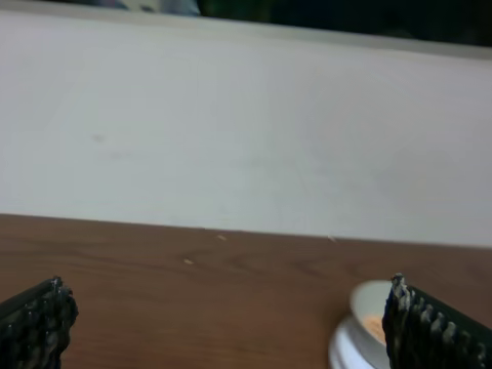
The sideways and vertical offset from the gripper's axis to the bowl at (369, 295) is 171 millimetres right and 232 millimetres down.
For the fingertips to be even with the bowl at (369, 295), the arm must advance 239 millimetres.
